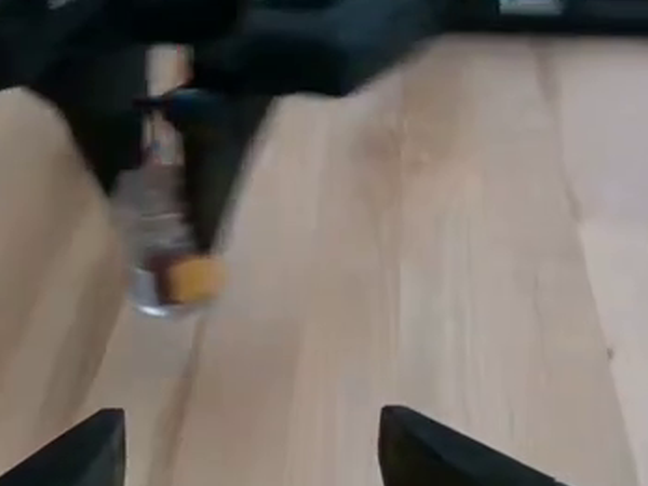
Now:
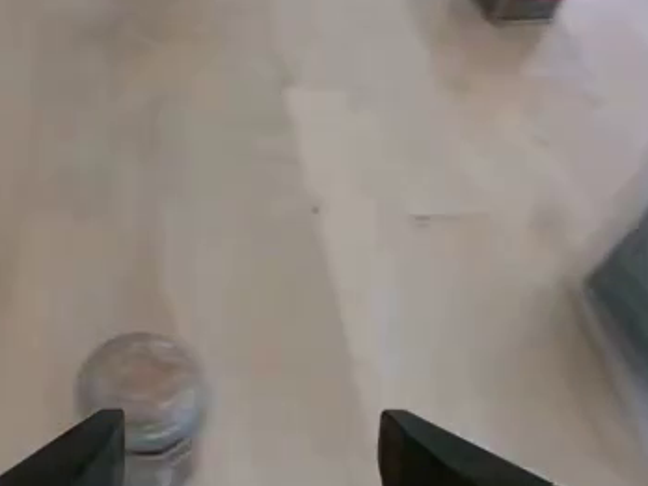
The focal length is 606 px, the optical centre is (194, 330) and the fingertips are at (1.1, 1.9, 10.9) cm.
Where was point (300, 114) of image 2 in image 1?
[593, 252]
